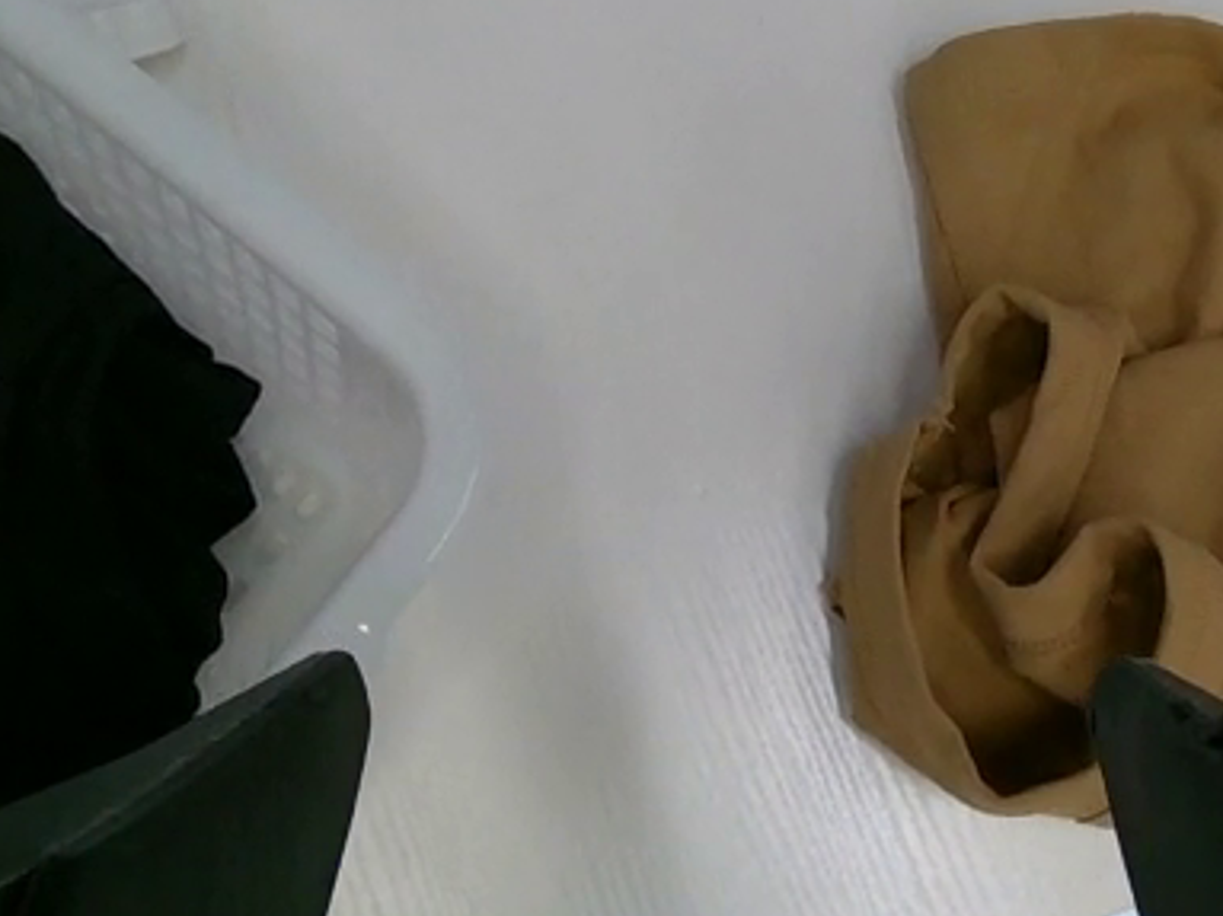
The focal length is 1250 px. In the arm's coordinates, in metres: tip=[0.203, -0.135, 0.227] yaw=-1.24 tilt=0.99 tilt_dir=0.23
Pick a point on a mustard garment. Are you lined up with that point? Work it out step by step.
Mustard garment: at (1221, 445)
Where the gripper would land if lowered vertically: (640, 672)
Offset right in the image ≈ 0.163 m
Offset up in the image ≈ 0.066 m
Image right, in the arm's axes = (cos(yaw), sin(yaw)) = (cos(-1.24), sin(-1.24)) = (0.325, -0.946)
Image up, in the arm's axes = (-sin(yaw), cos(yaw)) = (0.946, 0.325)
Move = offset right * image right + offset up * image up = 0.163 * (0.325, -0.946) + 0.066 * (0.946, 0.325) = (0.115, -0.133) m
Goal = tip + move = (0.203, -0.135) + (0.115, -0.133) = (0.318, -0.268) m
Distance to move = sqrt(0.115^2 + (-0.133)^2) = 0.176 m
Lined up (within 0.02 m)? 0.176 >= 0.02, so no
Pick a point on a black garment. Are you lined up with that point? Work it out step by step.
Black garment: at (17, 432)
Where the gripper would land if lowered vertically: (640, 672)
Offset right in the image ≈ -0.147 m
Offset up in the image ≈ 0.053 m
Image right, in the arm's axes = (cos(yaw), sin(yaw)) = (cos(-1.24), sin(-1.24)) = (0.325, -0.946)
Image up, in the arm's axes = (-sin(yaw), cos(yaw)) = (0.946, 0.325)
Move = offset right * image right + offset up * image up = -0.147 * (0.325, -0.946) + 0.053 * (0.946, 0.325) = (0.002, 0.156) m
Goal = tip + move = (0.203, -0.135) + (0.002, 0.156) = (0.205, 0.021) m
Distance to move = sqrt(0.002^2 + 0.156^2) = 0.156 m
Lined up (within 0.02 m)? 0.156 >= 0.02, so no
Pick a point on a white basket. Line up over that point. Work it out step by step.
White basket: at (356, 445)
Where the gripper would land if lowered vertically: (640, 672)
Offset right in the image ≈ -0.078 m
Offset up in the image ≈ 0.059 m
Image right, in the arm's axes = (cos(yaw), sin(yaw)) = (cos(-1.24), sin(-1.24)) = (0.325, -0.946)
Image up, in the arm's axes = (-sin(yaw), cos(yaw)) = (0.946, 0.325)
Move = offset right * image right + offset up * image up = -0.078 * (0.325, -0.946) + 0.059 * (0.946, 0.325) = (0.030, 0.093) m
Goal = tip + move = (0.203, -0.135) + (0.030, 0.093) = (0.233, -0.042) m
Distance to move = sqrt(0.030^2 + 0.093^2) = 0.098 m
Lined up before moving (within 0.02 m)? 0.098 >= 0.02, so no
